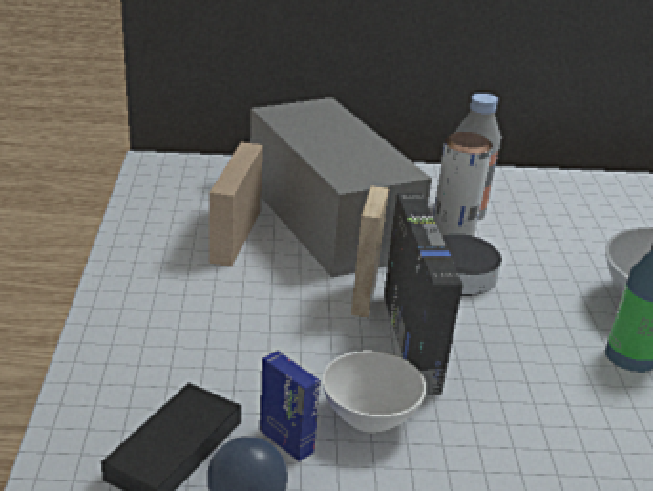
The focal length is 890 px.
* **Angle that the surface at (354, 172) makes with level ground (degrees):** 0
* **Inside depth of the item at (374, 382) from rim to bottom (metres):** 0.039
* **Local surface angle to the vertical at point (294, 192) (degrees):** 0
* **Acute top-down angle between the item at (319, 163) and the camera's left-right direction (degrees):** 64
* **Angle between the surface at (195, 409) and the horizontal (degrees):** 0
